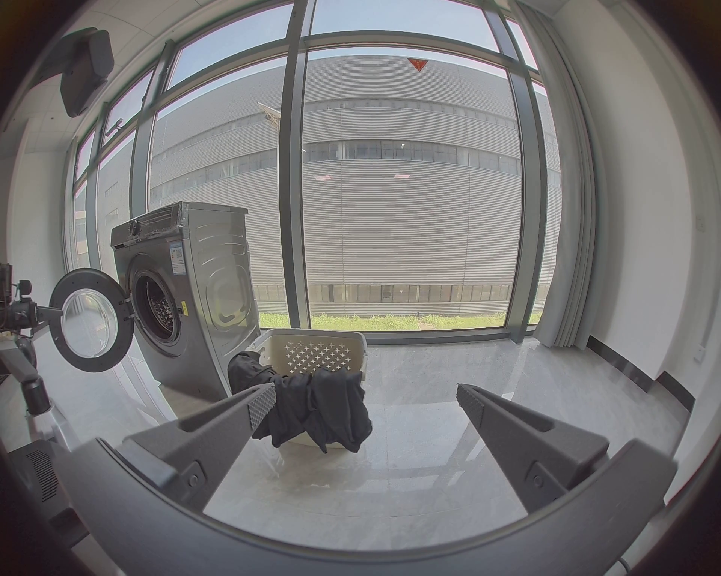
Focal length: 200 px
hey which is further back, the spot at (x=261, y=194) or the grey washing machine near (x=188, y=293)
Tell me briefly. Looks like the spot at (x=261, y=194).
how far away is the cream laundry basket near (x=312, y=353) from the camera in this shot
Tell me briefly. Around 73.4 cm.
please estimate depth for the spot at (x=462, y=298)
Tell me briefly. Around 119.9 cm.
